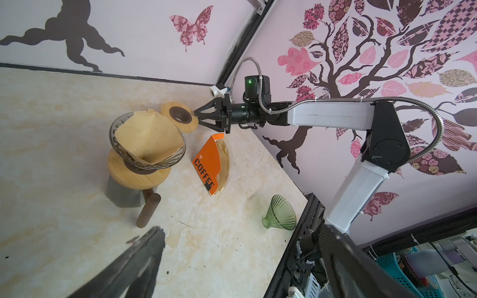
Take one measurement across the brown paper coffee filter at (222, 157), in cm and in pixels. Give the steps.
Real span: about 13.1 cm
Opposite edges: (222, 139), (223, 187)
Span in the image = sqrt((223 - 222)^2 + (187 - 139)^2) = 48 px
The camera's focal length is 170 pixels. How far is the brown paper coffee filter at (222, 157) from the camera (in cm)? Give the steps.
Depth = focal length * real span / span in the image = 170 * 13.1 / 48 = 46.4 cm
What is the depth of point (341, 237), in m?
0.079
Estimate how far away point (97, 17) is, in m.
0.442
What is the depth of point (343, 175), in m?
0.712
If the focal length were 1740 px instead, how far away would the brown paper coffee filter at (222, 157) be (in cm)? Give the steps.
Depth = focal length * real span / span in the image = 1740 * 13.1 / 48 = 474.9 cm
